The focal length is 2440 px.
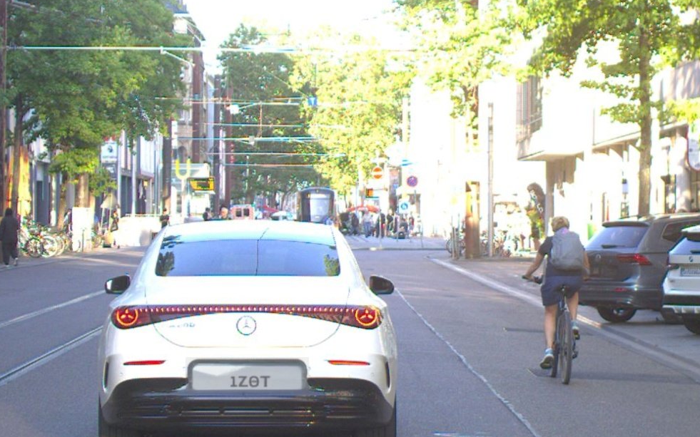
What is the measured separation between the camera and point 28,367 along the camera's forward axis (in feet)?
76.8

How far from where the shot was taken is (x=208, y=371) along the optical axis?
45.3 ft

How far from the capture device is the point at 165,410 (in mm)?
13832

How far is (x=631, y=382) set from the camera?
23232mm

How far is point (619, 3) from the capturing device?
42593mm

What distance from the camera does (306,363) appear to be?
13.8m

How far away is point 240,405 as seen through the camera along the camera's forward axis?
13694 mm

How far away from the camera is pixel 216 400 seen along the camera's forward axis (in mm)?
13860

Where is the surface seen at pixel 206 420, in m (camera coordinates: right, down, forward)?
(-0.81, 1.14, 13.86)

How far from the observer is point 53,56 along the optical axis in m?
72.4

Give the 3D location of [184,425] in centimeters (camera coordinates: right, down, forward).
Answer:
(-94, 117, 1381)

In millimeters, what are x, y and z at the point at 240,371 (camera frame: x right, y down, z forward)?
(-613, 857, 13740)
